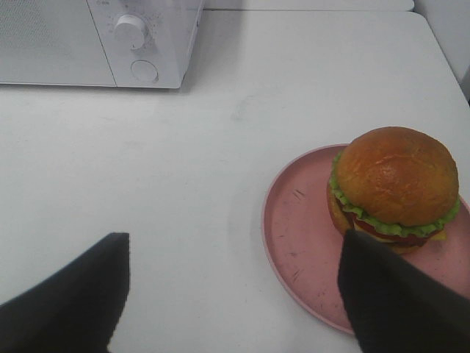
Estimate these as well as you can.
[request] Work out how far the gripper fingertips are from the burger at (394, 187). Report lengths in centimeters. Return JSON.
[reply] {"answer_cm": 22.7}
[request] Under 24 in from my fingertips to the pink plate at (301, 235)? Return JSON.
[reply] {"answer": true}
